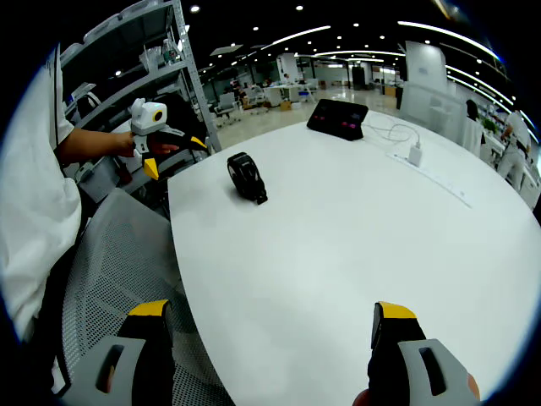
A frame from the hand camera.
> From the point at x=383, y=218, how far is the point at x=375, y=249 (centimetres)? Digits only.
6.6
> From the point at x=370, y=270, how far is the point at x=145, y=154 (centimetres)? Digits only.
42.8
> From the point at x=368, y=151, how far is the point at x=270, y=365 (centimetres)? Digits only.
50.5
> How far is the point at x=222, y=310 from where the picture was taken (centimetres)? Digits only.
20.1
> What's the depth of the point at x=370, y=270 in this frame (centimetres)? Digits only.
20.3
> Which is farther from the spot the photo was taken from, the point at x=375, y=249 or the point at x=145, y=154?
point at x=145, y=154
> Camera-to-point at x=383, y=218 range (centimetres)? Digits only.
25.6
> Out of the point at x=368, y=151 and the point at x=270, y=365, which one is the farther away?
point at x=368, y=151
